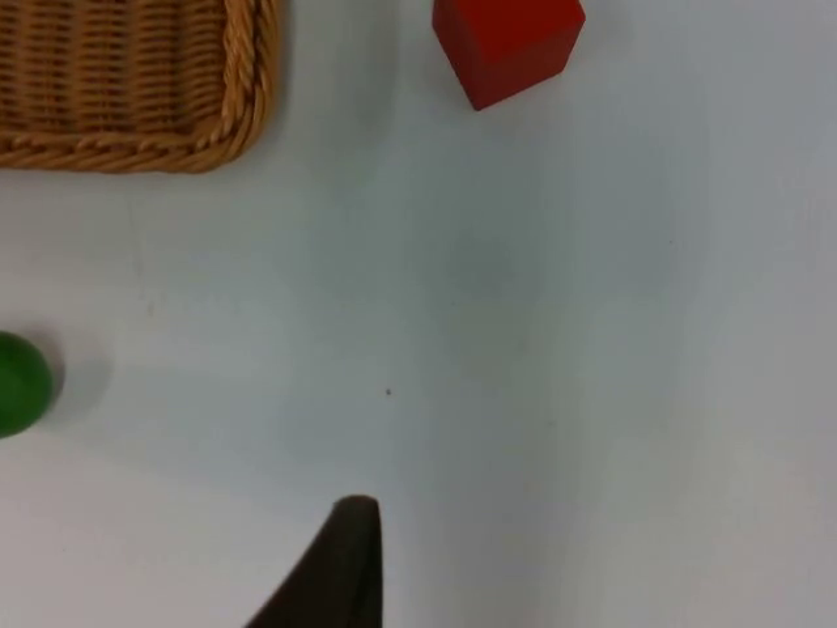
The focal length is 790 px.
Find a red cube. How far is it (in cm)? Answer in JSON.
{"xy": [508, 46], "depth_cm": 33.3}
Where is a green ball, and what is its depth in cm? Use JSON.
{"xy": [20, 382], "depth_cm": 31.5}
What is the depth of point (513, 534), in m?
0.342
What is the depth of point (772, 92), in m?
0.383
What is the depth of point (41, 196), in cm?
36.1
